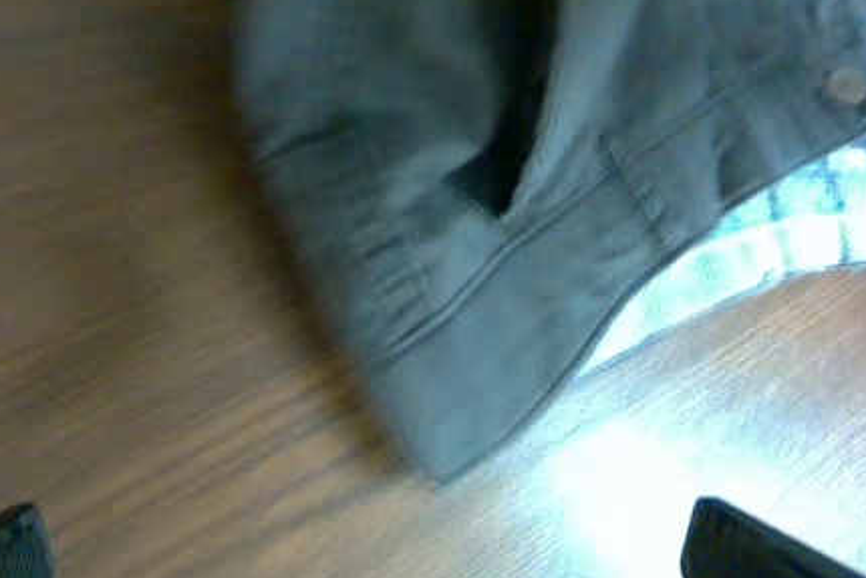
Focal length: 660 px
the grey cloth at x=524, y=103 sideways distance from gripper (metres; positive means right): 0.047
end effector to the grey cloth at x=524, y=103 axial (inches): 5.3
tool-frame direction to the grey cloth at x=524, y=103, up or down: up
